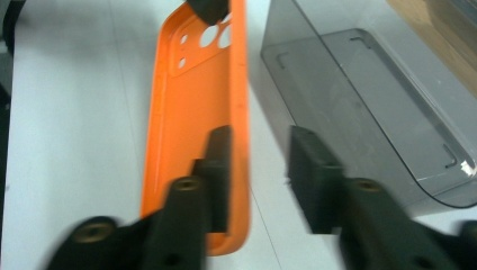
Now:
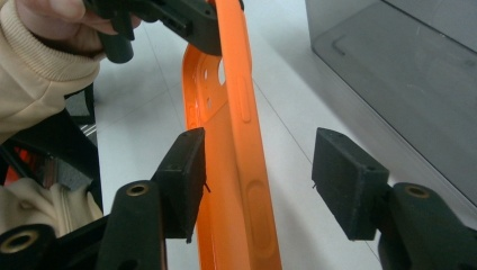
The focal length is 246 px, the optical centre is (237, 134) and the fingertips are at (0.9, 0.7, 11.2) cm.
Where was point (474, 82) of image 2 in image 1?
[360, 122]
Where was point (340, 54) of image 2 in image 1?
[280, 67]
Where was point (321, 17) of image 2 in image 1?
[275, 31]
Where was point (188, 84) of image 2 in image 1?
[164, 41]
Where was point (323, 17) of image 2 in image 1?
[276, 32]
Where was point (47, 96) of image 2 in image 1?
out of view
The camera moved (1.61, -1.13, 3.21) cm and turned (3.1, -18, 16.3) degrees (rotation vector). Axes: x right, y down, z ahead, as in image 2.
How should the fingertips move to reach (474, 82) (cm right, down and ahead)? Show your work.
Match in image 1: (360, 122)
Lens distortion: small
Corrected for the turn = (360, 122) rotated by (-3.1, 18, -16.3) degrees = (467, 79)
Shift in x = 467 - 474 = -7 px, too small to triangulate
Depth ≈ 18.8 cm
Right of the camera = (x - centre x) · depth / focal length = (474 - 237) · 18.8 / 246 = 18.1 cm
Down from the camera = (y - centre y) · depth / focal length = (82 - 134) · 18.8 / 246 = -4.0 cm
From the fingertips = (right, down, depth) - fingertips = (18.1, -4.0, 18.8) - (0.9, 0.7, 11.2) = (17.2, -4.7, 7.6) cm
Between the fingers? no
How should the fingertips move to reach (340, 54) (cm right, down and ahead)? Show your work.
Match in image 1: (280, 67)
Lens distortion: small
Corrected for the turn = (280, 67) rotated by (-3.1, 18, -16.3) degrees = (343, 54)
Shift in x = 343 - 340 = 3 px, too small to triangulate
Depth ≈ 23.8 cm
Right of the camera = (x - centre x) · depth / focal length = (340 - 237) · 23.8 / 246 = 10.0 cm
Down from the camera = (y - centre y) · depth / focal length = (54 - 134) · 23.8 / 246 = -7.7 cm
From the fingertips = (right, down, depth) - fingertips = (10.0, -7.7, 23.8) - (0.9, 0.7, 11.2) = (9.1, -8.4, 12.6) cm
Between the fingers? no
